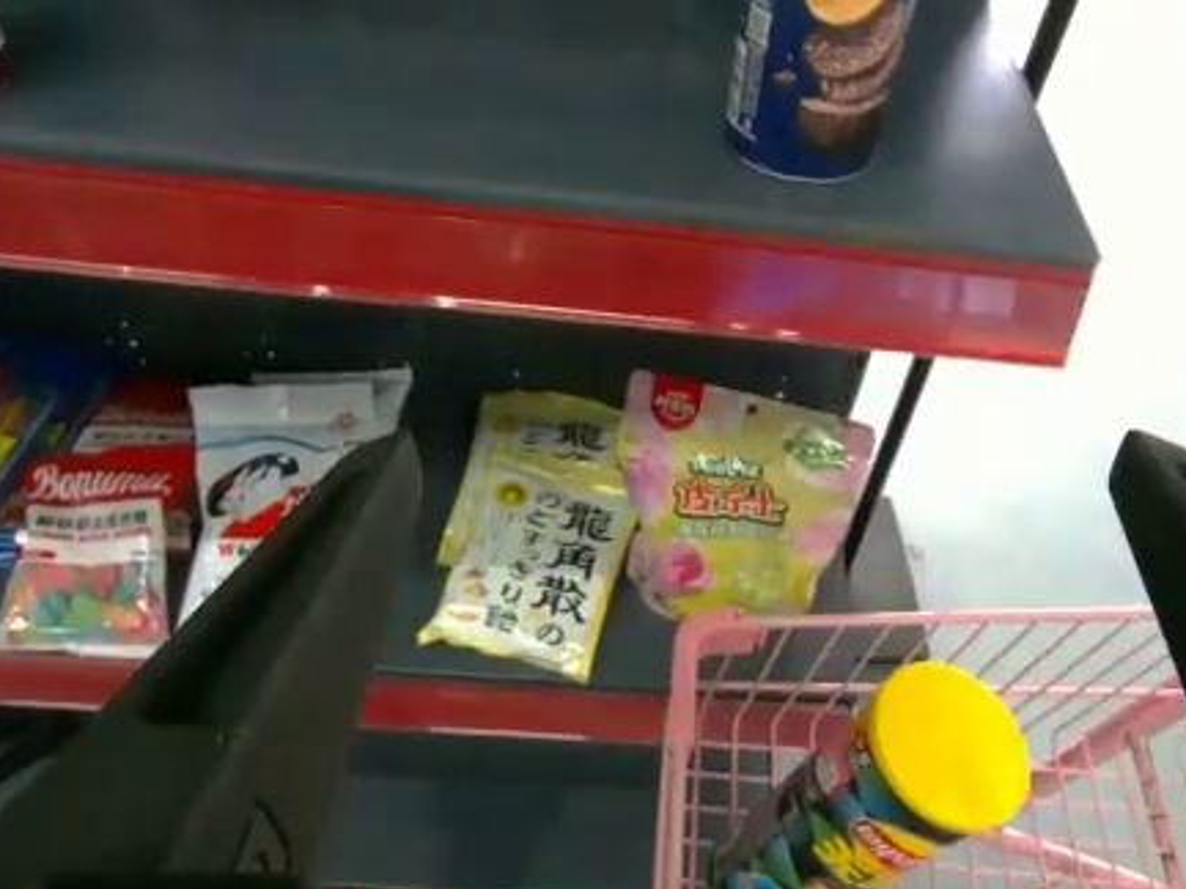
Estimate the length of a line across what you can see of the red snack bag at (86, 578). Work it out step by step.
Actual span ≈ 15.9 cm
Edges: (74, 650), (110, 451)
Span in the image = √((110 - 74)² + (650 - 451)²) = 202 px
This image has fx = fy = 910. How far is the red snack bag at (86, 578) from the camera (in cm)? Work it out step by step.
Depth = focal length · actual span / span in the image = 910 · 15.9 / 202 = 71.6 cm
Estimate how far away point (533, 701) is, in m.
0.69
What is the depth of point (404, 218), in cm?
35.5
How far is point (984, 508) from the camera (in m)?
1.64
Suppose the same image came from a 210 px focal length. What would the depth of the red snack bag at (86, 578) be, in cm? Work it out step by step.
Depth = focal length · actual span / span in the image = 210 · 15.9 / 202 = 16.5 cm
